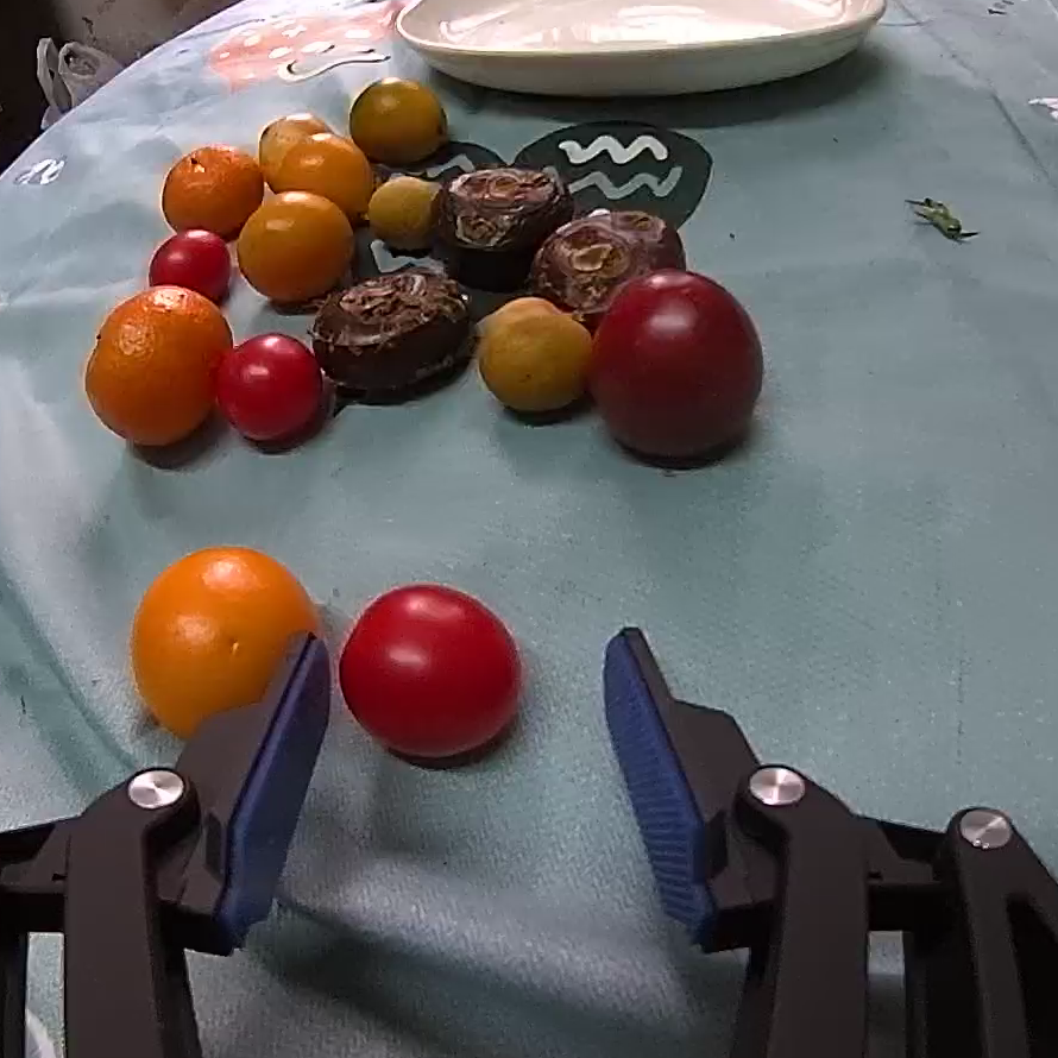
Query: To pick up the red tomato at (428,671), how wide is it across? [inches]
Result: 1.2in
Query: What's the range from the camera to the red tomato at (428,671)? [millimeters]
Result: 114mm
